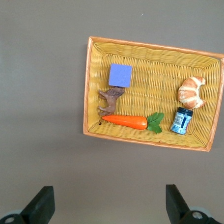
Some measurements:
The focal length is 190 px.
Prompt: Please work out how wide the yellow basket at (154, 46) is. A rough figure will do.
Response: about 0.39 m

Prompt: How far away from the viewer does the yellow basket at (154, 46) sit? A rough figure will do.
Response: about 0.52 m

